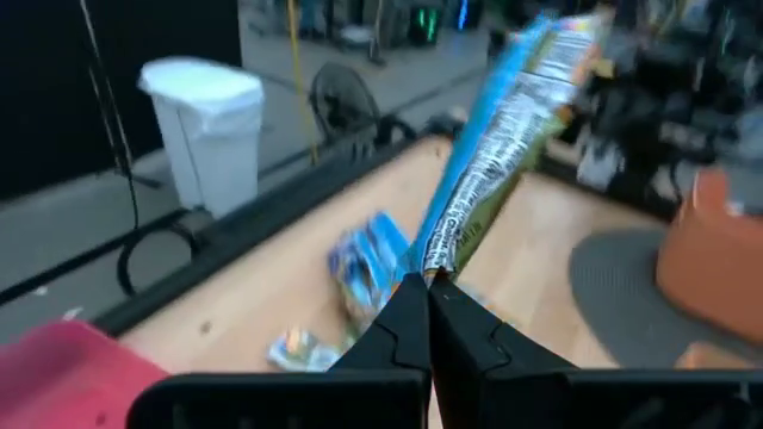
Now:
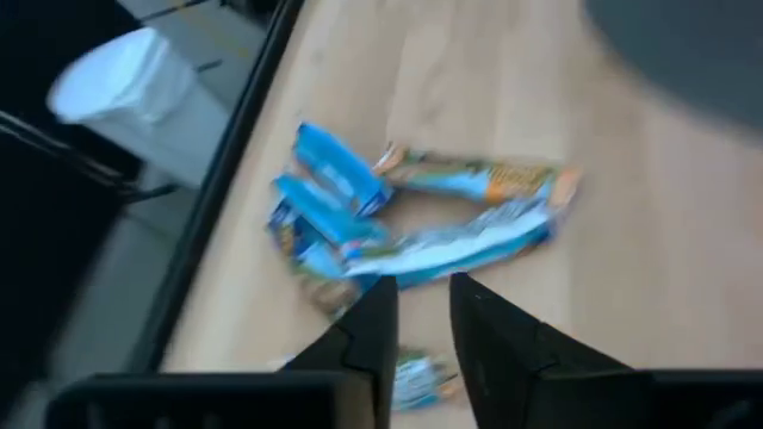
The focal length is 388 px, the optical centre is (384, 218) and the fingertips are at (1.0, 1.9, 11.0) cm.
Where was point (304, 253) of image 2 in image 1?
[351, 281]
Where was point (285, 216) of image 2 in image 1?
[348, 254]
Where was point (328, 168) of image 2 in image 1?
[386, 246]
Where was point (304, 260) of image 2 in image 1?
[350, 284]
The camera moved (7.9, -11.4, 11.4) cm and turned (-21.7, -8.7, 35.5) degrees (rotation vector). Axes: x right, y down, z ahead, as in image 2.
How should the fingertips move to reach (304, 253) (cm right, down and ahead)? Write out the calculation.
In image 1: (351, 281)
Lens distortion: small
Without the rotation = (351, 281) rotated by (21.7, 8.7, -35.5) degrees = (405, 131)
Parallax in y = 131 - 253 = -122 px
Pixels from centre = 131 - 218 = -87 px
Depth = (focal length * move down - pixels from centre * move ahead) / parallax = (388 * (-11.4) - (-87) * 11.4) / (-122) = (-4423.2 - (-991.8)) / (-122) = -3431.4 / (-122) = 28.1 cm
Right of the camera = (x - centre x) * depth / focal length = (304 - 384) * 28.1 / 388 = -5.8 cm
Down from the camera = (y - centre y) * depth / focal length = (253 - 218) * 28.1 / 388 = 2.5 cm
Offset = (right, down, depth) - fingertips = (-5.8, 2.5, 28.1) - (1.0, 1.9, 11.0) = (-6.8, 0.6, 17.1) cm
If I closed now, would that point be between the fingertips? no
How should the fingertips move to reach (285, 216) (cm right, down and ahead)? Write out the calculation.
In image 1: (348, 254)
Lens distortion: small
Without the rotation = (348, 254) rotated by (21.7, 8.7, -35.5) degrees = (387, 110)
Parallax in y = 110 - 216 = -106 px
Pixels from centre = 110 - 218 = -108 px
Depth = (focal length * move down - pixels from centre * move ahead) / parallax = (388 * (-11.4) - (-108) * 11.4) / (-106) = (-4423.2 - (-1231.2)) / (-106) = -3192 / (-106) = 30.1 cm
Right of the camera = (x - centre x) * depth / focal length = (285 - 384) * 30.1 / 388 = -7.7 cm
Down from the camera = (y - centre y) * depth / focal length = (216 - 218) * 30.1 / 388 = -0.2 cm
Offset = (right, down, depth) - fingertips = (-7.7, -0.2, 30.1) - (1.0, 1.9, 11.0) = (-8.7, -2.1, 19.1) cm
If I closed now, would that point be between the fingertips? no
